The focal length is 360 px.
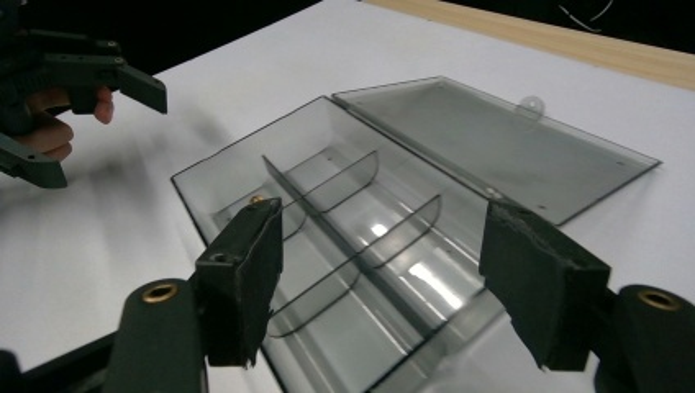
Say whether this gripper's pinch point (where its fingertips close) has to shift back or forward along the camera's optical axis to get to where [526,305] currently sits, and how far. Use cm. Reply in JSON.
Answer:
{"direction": "back", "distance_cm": 3.4}

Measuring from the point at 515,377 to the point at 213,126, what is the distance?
325mm

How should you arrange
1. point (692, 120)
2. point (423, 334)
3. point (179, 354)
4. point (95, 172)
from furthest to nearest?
point (95, 172)
point (692, 120)
point (423, 334)
point (179, 354)

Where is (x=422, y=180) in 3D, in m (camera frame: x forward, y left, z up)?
(0.213, -0.045, 0.009)

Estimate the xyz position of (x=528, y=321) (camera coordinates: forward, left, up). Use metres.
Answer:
(0.078, -0.040, -0.027)

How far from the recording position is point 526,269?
0.08 m

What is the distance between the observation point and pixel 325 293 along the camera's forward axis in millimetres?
186

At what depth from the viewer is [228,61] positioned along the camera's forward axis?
1.530 feet

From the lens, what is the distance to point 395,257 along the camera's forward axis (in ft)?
0.68

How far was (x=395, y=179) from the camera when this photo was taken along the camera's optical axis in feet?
0.80

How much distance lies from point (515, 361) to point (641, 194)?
0.13 metres

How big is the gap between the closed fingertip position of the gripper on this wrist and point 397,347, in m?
0.09

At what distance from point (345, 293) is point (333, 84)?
9.53 inches

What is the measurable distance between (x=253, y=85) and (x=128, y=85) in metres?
0.15

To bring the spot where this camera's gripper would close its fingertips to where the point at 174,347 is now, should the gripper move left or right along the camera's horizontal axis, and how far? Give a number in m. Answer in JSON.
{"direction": "left", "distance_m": 0.035}

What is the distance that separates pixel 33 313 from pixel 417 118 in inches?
12.14

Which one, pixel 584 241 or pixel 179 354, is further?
pixel 584 241

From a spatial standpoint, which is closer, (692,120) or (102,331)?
(102,331)

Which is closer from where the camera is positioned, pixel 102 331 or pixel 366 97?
pixel 102 331

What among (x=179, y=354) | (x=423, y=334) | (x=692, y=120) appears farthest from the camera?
(x=692, y=120)

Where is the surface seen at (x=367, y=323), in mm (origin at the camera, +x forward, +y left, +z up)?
(184, -11, -66)

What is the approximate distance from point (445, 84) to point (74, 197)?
13.91 inches

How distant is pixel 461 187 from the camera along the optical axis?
183mm

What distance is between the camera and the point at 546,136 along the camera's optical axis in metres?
0.26

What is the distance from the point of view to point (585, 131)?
0.25 m

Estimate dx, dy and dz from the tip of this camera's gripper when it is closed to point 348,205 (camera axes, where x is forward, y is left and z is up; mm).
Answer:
(132, 8, 0)

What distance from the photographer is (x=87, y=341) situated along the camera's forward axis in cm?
21.1
